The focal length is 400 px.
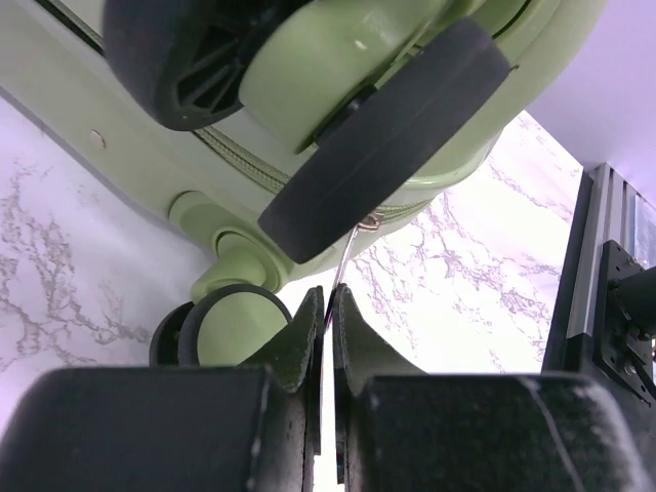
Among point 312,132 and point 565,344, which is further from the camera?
point 565,344

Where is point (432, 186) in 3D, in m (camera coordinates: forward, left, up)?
(0.145, -0.035, 0.022)

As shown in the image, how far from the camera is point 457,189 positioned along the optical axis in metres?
0.403

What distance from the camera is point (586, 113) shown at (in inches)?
24.06

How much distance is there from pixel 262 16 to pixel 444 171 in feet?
0.320

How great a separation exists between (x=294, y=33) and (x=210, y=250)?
195 mm

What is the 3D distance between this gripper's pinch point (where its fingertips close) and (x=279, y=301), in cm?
4.7

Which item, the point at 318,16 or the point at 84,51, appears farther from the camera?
the point at 84,51

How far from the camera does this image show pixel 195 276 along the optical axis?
0.759 ft

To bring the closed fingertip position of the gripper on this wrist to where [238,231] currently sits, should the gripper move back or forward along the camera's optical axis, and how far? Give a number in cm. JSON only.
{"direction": "forward", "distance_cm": 4.9}

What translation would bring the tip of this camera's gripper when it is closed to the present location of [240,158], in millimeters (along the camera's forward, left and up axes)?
(1, 33, 52)

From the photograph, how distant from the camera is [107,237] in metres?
0.218

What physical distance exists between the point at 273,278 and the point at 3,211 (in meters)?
0.140

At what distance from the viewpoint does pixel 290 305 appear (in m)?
0.252

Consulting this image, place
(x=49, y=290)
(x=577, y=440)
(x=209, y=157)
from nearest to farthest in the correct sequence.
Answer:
(x=577, y=440)
(x=209, y=157)
(x=49, y=290)

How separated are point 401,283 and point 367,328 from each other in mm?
206

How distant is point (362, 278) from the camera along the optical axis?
0.289 m

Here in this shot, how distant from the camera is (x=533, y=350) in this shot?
341mm

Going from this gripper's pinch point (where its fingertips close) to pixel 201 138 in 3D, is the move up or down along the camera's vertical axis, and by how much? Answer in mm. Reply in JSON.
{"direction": "up", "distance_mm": 60}

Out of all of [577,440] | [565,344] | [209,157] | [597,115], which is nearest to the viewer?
[577,440]

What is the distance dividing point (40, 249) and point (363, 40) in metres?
0.205

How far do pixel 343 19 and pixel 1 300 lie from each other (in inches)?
7.99

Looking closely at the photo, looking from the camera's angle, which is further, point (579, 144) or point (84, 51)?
point (579, 144)

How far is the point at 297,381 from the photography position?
0.069 metres

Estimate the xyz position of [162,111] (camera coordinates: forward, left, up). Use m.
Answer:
(0.066, 0.028, 0.022)

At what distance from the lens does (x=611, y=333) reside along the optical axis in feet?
1.284

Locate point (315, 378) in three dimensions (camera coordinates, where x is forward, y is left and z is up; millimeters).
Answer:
(71, 3, -23)
